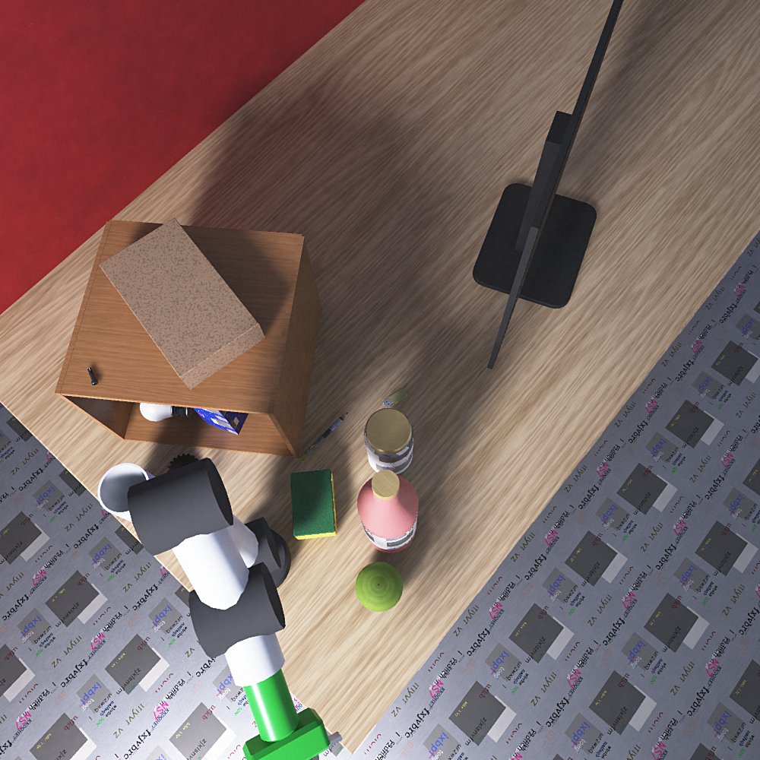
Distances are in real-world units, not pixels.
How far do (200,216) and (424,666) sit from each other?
1.132 meters

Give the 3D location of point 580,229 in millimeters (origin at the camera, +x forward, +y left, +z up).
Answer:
(1158, -349, 262)

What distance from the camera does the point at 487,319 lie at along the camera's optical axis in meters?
1.113

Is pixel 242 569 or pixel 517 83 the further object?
pixel 517 83

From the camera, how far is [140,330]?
0.882m

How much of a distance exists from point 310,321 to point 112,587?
3.442 ft

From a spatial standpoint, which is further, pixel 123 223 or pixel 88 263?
pixel 88 263

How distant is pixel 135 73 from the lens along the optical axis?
1055 millimetres

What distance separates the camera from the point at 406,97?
4.235ft

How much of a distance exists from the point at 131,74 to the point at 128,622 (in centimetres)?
125.0

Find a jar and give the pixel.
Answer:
(389, 440)

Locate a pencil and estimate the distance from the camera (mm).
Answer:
(322, 437), 1040 mm

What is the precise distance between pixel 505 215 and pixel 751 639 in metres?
1.193

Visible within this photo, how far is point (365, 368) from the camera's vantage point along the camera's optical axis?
1088 millimetres

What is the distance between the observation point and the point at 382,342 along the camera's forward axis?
1.104 m

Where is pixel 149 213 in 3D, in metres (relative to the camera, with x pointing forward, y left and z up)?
(1.212, 0.420, 0.303)

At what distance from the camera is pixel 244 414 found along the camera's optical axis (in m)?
1.040

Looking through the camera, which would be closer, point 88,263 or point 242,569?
point 242,569

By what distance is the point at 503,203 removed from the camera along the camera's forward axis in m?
1.184
